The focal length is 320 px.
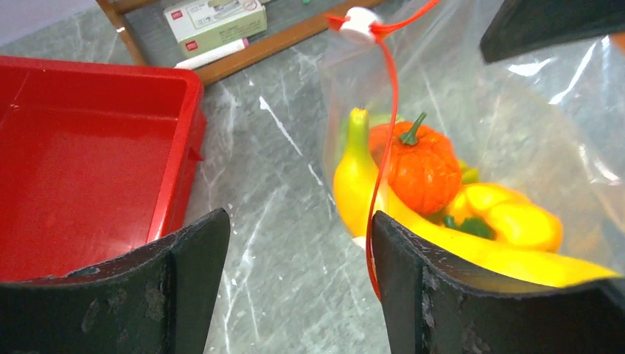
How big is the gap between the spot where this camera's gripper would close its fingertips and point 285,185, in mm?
217

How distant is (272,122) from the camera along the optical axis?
15.46 inches

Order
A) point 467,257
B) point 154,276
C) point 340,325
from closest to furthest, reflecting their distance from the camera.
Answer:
point 154,276 < point 467,257 < point 340,325

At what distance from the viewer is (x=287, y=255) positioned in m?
0.34

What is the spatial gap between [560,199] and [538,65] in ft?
0.61

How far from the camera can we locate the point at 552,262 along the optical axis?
0.547ft

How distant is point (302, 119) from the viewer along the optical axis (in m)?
0.39

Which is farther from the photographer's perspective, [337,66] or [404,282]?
[337,66]

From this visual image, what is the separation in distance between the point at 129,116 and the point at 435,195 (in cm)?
37.1

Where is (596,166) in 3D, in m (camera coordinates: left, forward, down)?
(-0.333, 0.367, -0.015)

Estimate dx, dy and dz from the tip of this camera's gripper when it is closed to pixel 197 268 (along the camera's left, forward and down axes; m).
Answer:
(0.028, -0.055, 0.009)

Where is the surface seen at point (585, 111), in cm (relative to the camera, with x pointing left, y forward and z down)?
(-34.1, 39.2, -8.4)

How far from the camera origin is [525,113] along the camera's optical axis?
1.286ft

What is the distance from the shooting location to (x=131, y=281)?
7.0cm

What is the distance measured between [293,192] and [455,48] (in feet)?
0.97

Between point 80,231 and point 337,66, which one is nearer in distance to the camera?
point 80,231

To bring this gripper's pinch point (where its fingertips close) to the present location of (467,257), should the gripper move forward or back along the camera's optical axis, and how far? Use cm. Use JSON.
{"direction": "forward", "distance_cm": 2.4}

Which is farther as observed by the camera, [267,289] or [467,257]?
[267,289]

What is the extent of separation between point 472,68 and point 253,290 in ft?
1.27

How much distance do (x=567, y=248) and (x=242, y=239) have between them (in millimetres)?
349

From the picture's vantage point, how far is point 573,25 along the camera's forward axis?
134 millimetres

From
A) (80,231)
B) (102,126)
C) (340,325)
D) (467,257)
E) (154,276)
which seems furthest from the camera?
(102,126)

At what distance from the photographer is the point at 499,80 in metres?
0.41

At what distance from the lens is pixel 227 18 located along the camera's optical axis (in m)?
0.38

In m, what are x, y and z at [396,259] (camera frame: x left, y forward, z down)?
(-0.024, 0.089, 0.022)

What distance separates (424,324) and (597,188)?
0.42 m

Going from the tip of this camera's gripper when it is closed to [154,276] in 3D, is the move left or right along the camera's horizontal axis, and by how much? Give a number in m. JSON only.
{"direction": "left", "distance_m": 0.030}
